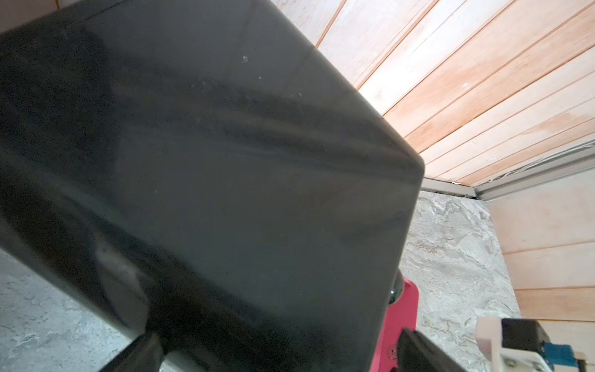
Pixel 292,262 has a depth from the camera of 4 inches.
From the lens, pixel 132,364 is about 3 inches away.
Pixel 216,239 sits 4 inches from the camera.
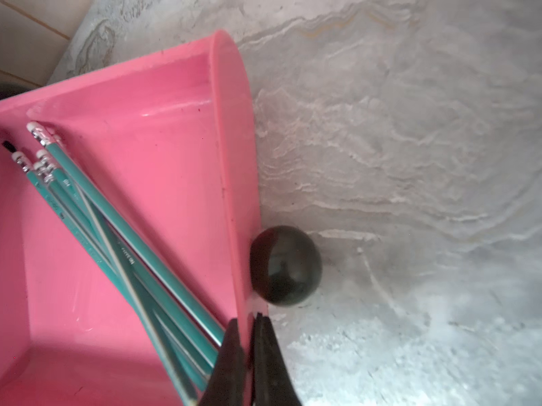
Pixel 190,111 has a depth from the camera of 5 inches.
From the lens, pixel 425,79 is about 4 inches away.
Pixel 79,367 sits 6 inches from the camera.
